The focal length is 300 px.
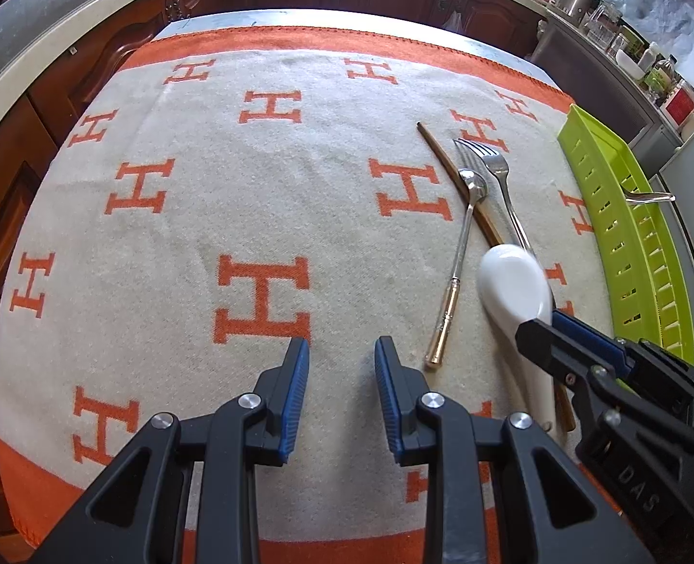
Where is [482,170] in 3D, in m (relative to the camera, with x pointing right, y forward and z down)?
(0.101, 0.192, -0.081)

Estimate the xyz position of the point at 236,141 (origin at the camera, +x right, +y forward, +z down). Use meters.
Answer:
(-0.073, 0.170, -0.092)

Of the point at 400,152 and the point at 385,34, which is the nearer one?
the point at 400,152

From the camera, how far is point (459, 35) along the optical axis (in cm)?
33.1

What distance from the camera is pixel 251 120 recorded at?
0.584 feet

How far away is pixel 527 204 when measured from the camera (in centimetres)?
18.8

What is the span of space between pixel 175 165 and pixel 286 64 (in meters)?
0.146

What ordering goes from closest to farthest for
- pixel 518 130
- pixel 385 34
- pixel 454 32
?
pixel 518 130, pixel 385 34, pixel 454 32

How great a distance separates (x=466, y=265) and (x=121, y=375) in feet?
0.634

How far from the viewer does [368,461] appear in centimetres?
11.5

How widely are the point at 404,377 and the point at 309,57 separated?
28.1cm

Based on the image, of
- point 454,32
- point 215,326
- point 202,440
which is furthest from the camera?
point 454,32

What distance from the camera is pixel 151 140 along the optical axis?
0.162 m

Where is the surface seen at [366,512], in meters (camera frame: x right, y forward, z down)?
(0.009, 0.105, 0.106)

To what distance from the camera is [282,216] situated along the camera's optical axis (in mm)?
153

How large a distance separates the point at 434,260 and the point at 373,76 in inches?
7.26

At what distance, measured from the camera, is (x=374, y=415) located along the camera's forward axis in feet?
0.404

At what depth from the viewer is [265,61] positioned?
0.212 meters

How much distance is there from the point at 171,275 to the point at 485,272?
0.167m

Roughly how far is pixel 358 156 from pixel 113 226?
16.1 cm

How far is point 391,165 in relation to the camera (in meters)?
0.178

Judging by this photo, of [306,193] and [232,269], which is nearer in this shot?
[232,269]
